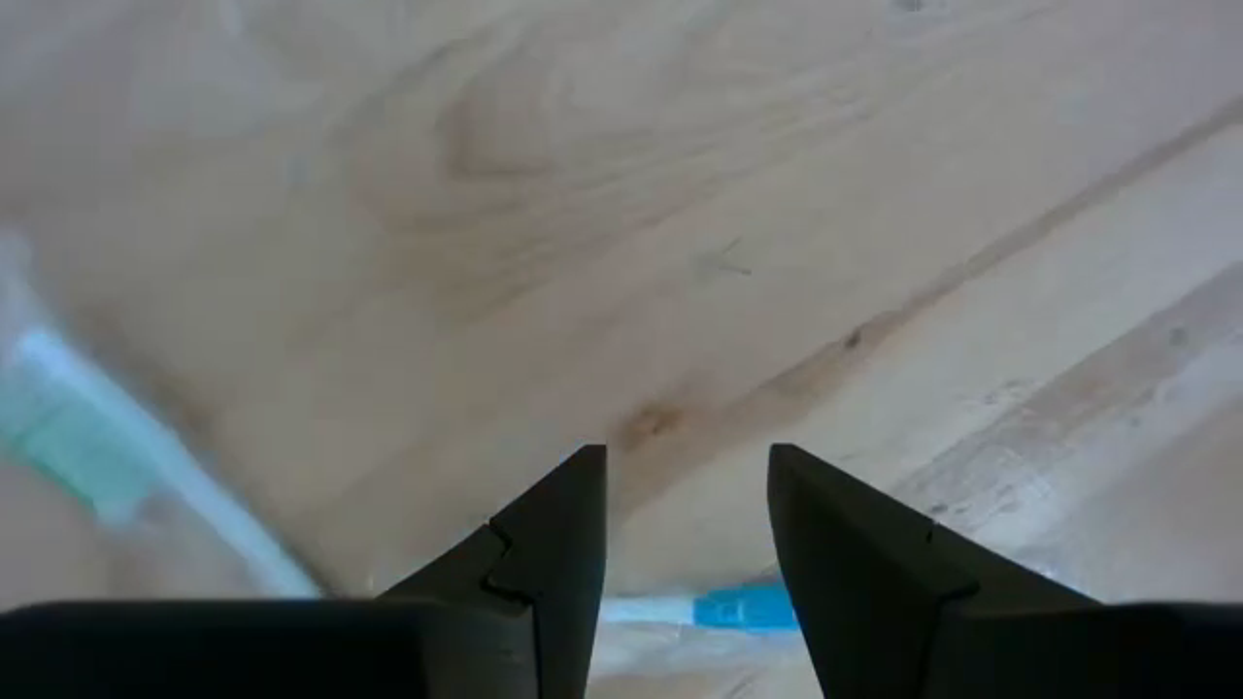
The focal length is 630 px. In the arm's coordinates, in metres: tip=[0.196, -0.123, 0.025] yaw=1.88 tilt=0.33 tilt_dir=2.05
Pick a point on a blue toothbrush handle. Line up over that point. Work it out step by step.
Blue toothbrush handle: at (737, 610)
Where the gripper would land: (616, 392)
Offset right in the picture ≈ 0.030 m
Offset up in the picture ≈ -0.063 m
Picture right, in the arm's axes = (cos(yaw), sin(yaw)) = (cos(1.88), sin(1.88)) = (-0.304, 0.953)
Picture up, in the arm's axes = (-sin(yaw), cos(yaw)) = (-0.953, -0.304)
Move = offset right × picture right + offset up × picture up = 0.030 × (-0.304, 0.953) + (-0.063) × (-0.953, -0.304) = (0.051, 0.048) m
Goal = tip + move = (0.196, -0.123) + (0.051, 0.048) = (0.247, -0.075) m
Length of the move = √(0.051² + 0.048²) = 0.070 m
Lined up before moving (within 0.02 m)? 0.070 ≥ 0.02, so no
